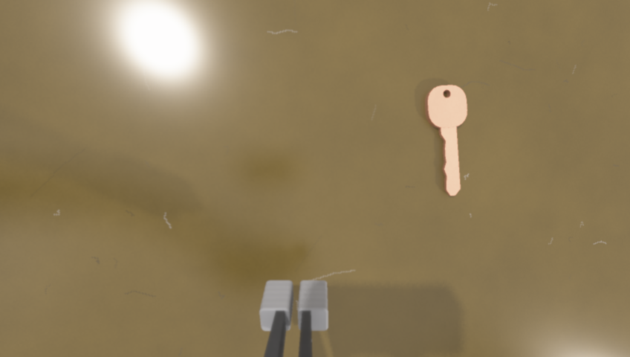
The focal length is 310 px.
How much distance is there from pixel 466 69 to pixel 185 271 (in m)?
0.17

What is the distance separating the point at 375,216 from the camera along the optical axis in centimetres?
15.1

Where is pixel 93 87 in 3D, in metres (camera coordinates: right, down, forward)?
(-0.094, -0.039, 0.131)

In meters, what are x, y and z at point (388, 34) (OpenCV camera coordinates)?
(0.036, -0.069, 0.149)

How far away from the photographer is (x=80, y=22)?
0.425 feet

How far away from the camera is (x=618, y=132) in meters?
0.17

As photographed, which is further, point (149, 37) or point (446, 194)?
point (446, 194)

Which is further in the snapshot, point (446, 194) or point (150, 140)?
point (446, 194)

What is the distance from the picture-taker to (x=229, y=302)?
0.466 ft

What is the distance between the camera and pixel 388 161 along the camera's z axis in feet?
0.49

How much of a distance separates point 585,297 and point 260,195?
0.18 metres

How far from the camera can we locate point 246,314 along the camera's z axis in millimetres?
143

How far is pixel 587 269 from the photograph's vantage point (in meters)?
0.17

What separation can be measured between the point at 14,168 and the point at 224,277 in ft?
0.32

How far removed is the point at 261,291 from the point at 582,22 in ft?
0.71

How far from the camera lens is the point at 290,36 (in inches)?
5.60
